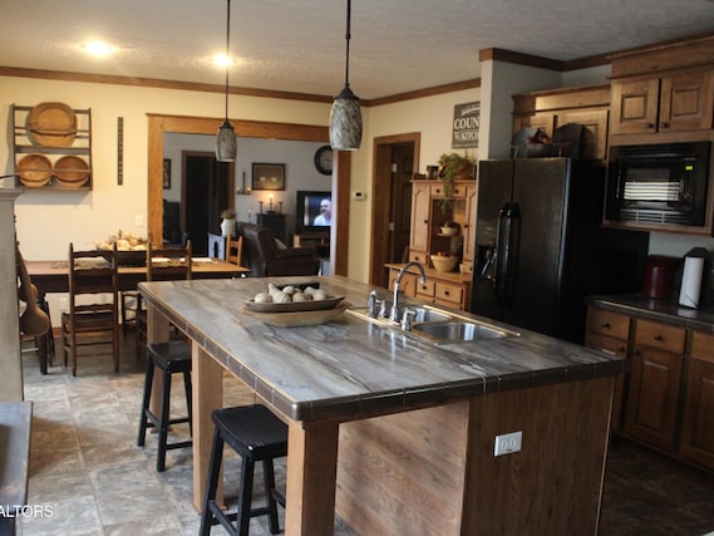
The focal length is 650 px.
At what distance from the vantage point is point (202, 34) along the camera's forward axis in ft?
14.9

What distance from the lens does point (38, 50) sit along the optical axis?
5.18 meters

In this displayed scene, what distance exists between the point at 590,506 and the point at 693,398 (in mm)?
1424

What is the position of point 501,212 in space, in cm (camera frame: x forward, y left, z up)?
(447, -99, 38)

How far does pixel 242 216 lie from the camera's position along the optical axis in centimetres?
1214

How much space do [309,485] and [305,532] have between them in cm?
14

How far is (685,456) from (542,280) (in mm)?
1286

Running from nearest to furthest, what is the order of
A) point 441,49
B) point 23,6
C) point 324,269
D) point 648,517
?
1. point 648,517
2. point 23,6
3. point 441,49
4. point 324,269

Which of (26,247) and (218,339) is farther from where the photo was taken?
(26,247)

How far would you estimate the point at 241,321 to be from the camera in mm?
2760

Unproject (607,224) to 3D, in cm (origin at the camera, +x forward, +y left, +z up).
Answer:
(414, -158, 28)

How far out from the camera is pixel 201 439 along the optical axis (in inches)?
112

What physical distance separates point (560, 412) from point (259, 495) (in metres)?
1.60

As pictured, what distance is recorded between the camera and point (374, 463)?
2690mm

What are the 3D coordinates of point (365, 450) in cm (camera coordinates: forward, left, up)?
(274, -4, -77)

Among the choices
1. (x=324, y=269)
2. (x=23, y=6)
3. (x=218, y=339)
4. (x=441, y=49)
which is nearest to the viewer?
(x=218, y=339)

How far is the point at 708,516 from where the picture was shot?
3.15 m

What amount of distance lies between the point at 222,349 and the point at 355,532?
1.13 meters

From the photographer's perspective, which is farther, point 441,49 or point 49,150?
point 49,150

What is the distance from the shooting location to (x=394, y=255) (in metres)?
7.89

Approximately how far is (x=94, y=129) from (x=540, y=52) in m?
4.17

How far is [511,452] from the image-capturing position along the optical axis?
2.18 meters
